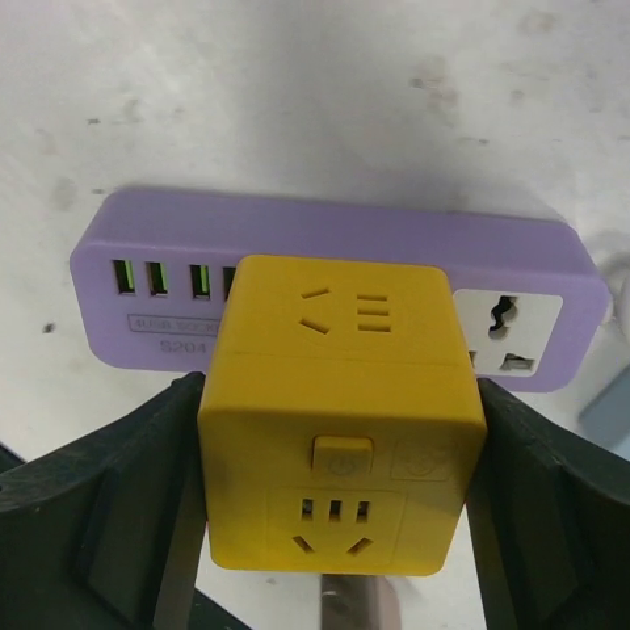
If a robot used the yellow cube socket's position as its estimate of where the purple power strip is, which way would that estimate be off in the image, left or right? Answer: right
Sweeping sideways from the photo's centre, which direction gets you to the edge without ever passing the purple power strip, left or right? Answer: right
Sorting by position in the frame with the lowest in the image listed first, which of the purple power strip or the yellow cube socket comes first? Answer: the yellow cube socket
